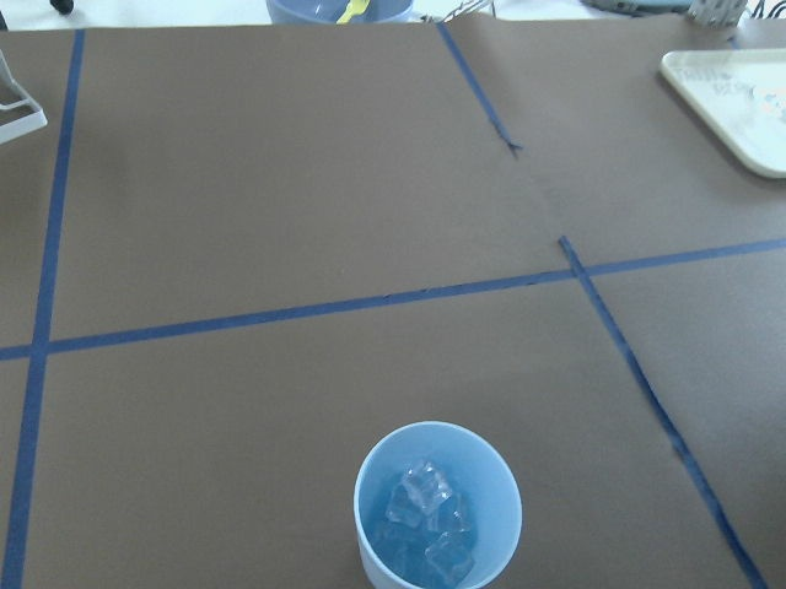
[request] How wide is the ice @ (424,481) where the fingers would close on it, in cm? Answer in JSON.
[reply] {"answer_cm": 2.5}
